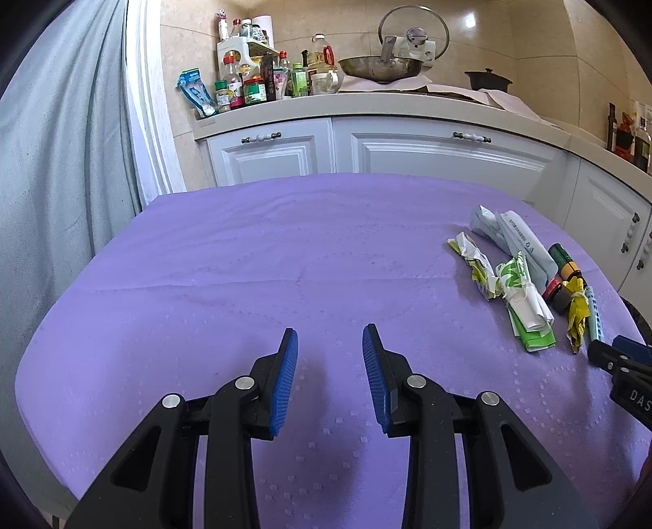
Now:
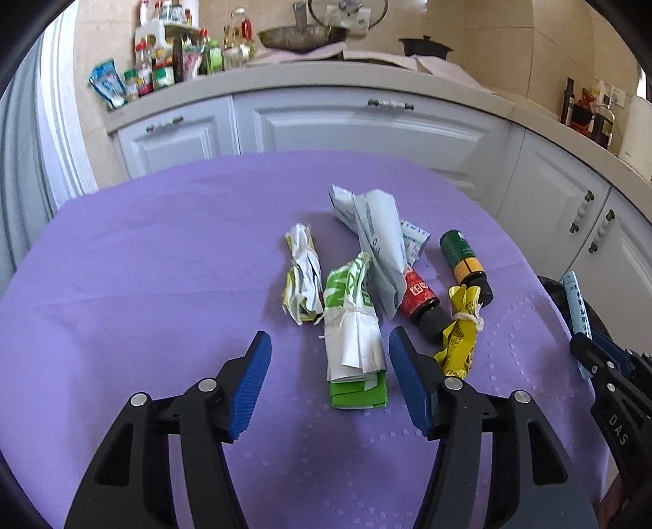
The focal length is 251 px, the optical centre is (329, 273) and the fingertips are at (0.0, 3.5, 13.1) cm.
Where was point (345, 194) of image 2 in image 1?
[488, 212]
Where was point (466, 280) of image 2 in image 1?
[570, 277]
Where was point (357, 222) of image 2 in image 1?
[507, 232]
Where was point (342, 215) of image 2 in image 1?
[486, 227]
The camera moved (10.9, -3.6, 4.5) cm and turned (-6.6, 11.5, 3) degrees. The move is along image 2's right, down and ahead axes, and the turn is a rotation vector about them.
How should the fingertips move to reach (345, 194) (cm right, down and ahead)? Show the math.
Match in image 1: (488, 212)
Lens distortion: too large to triangulate
Estimated depth ≈ 20.5 cm
Right of the camera ≈ 1.3 cm
Down from the camera ≈ -6.7 cm
Offset = (right, down, depth) - fingertips = (1.3, -6.7, 20.5) - (0.0, 3.5, 13.1) = (1.3, -10.2, 7.4) cm
Between the fingers? no
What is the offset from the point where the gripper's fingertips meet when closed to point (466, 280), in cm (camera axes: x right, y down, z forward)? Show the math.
Match in image 1: (570, 277)
Lens distortion: too large to triangulate
Estimated depth ≈ 16.7 cm
Right of the camera ≈ 10.2 cm
Down from the camera ≈ 0.6 cm
Offset = (right, down, depth) - fingertips = (10.2, 0.6, 16.7) - (0.0, 3.5, 13.1) = (10.2, -2.9, 3.6) cm
Between the fingers? no
